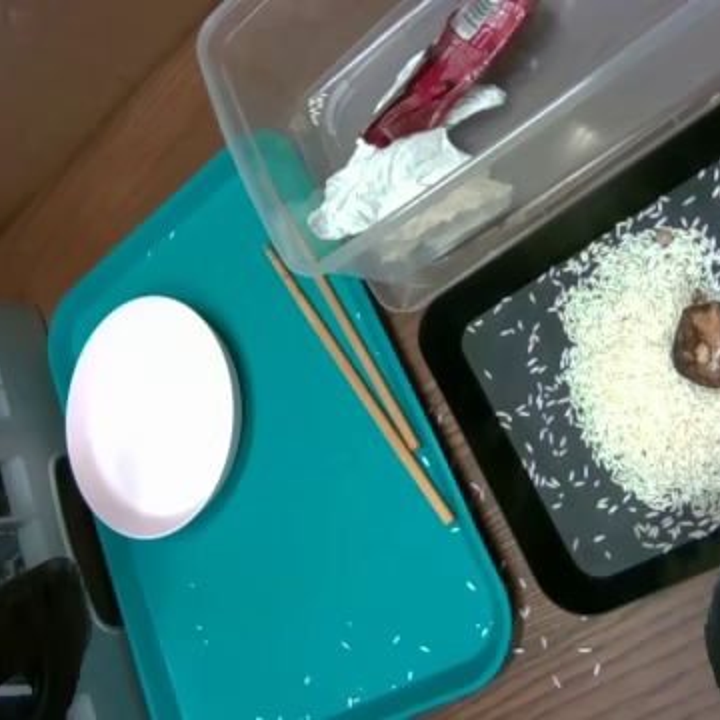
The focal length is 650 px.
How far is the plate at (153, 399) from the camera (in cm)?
49.8
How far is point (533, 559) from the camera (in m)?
0.362
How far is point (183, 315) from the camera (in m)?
0.497
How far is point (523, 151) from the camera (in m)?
0.320
